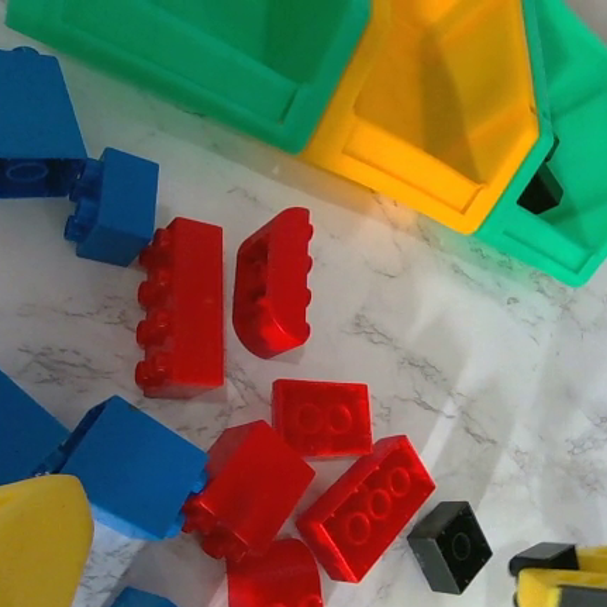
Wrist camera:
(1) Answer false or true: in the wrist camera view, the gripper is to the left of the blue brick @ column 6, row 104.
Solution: false
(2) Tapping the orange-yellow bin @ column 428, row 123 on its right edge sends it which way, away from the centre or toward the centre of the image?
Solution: toward the centre
